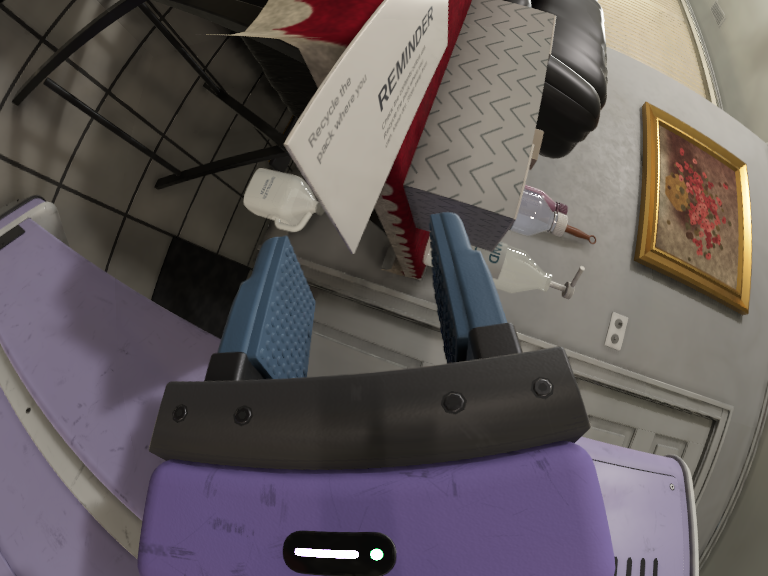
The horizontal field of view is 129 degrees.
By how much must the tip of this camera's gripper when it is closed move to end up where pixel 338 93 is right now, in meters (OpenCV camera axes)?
(-0.009, -0.058, -0.026)

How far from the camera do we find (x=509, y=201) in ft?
0.74

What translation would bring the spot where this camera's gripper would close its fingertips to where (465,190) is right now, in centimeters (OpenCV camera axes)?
(6.5, -6.0, 10.2)

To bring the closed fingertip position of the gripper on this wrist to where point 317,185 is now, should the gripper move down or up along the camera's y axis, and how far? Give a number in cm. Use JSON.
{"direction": "up", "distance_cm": 2.7}

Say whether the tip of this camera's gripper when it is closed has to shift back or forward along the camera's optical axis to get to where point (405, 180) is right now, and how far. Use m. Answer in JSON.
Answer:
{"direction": "forward", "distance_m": 0.110}

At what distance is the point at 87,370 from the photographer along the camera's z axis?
0.16 metres

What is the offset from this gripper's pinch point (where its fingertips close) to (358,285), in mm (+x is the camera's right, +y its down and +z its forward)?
(-80, 1, 1031)

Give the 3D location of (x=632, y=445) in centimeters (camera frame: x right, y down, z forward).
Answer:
(93.3, 59.1, 95.0)

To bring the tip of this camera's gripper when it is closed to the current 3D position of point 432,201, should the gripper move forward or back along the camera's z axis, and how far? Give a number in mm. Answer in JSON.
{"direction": "forward", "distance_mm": 124}

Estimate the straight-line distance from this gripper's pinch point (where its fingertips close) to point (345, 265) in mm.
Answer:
1076

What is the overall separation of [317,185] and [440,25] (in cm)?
17.0

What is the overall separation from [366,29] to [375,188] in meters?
0.09

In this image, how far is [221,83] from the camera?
74.3 centimetres

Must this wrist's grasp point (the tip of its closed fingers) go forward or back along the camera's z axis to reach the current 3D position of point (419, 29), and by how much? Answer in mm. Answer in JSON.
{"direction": "forward", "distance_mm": 21}

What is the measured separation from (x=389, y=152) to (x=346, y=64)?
0.08m

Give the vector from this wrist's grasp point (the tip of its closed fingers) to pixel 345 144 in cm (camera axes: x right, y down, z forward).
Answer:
(-0.8, -4.7, -0.4)

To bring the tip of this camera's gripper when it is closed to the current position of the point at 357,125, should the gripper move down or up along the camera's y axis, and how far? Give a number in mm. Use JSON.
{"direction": "up", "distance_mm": 57}

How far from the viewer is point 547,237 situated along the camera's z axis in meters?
1.11

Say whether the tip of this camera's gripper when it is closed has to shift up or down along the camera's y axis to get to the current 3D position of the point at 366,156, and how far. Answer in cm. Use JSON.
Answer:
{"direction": "up", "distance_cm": 5.2}

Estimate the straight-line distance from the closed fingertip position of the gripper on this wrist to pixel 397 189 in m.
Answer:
0.13
